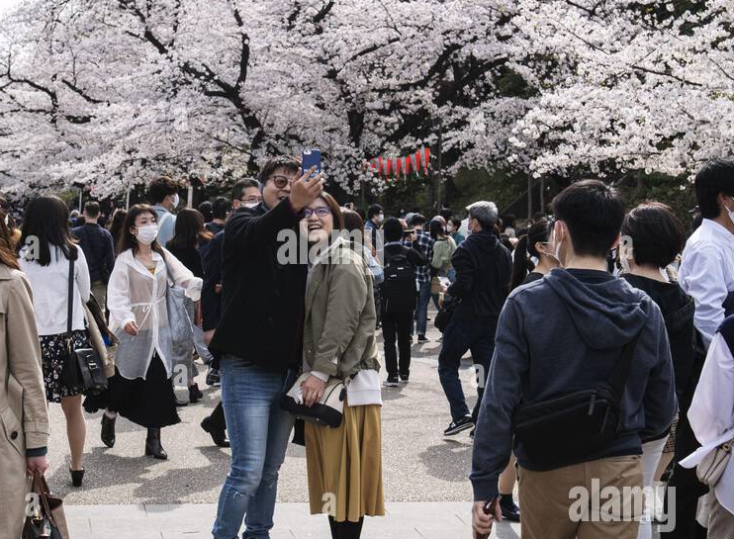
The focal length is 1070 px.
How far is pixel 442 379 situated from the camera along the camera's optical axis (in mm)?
9039

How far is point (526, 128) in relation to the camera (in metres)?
19.2

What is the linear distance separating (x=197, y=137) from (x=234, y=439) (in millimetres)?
19528

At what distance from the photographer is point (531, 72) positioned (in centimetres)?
2146

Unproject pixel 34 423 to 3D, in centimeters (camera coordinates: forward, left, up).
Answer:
(372, 117, -54)

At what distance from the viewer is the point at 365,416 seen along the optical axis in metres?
5.02

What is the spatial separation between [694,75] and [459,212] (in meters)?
18.2

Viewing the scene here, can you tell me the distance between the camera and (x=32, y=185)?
101ft

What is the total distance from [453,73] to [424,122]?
126 centimetres

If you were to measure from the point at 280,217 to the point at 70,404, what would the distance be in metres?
2.73

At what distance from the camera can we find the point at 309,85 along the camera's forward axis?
23713 millimetres

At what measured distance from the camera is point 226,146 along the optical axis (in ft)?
87.2

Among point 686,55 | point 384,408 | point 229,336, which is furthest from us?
point 686,55

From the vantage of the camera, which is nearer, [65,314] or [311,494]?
[311,494]

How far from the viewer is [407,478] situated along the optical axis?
24.9ft

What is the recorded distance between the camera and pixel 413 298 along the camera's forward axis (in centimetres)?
1142

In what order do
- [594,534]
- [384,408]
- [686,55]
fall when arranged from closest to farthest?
[594,534]
[384,408]
[686,55]

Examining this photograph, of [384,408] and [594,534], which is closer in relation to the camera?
[594,534]

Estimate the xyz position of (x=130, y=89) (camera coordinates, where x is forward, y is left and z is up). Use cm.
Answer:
(2510, 555, 422)

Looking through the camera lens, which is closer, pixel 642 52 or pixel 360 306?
pixel 360 306

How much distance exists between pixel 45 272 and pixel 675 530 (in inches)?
160

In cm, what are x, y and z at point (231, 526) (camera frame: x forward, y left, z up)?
(493, 63, -119)

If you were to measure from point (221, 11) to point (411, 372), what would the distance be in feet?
42.1
